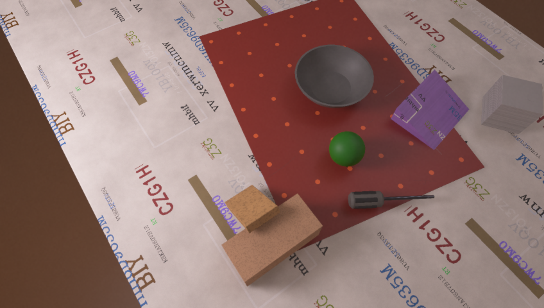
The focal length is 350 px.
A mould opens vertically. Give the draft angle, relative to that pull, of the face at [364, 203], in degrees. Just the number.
39

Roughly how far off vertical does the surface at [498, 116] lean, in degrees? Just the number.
0

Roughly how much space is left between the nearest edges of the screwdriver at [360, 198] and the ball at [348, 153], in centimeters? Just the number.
3.6

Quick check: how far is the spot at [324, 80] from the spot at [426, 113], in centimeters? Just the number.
16.6

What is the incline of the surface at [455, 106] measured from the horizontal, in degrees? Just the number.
21

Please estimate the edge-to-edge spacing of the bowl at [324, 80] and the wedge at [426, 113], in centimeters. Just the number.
4.7

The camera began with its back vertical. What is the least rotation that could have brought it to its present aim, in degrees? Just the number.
63

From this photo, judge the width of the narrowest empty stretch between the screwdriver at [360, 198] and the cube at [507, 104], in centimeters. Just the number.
16.0

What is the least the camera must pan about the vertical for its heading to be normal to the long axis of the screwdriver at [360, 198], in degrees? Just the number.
3

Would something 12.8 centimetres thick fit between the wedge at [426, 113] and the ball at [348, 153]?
No

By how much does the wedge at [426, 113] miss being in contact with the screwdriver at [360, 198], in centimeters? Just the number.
7.9

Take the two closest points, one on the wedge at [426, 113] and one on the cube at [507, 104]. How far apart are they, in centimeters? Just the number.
2.0

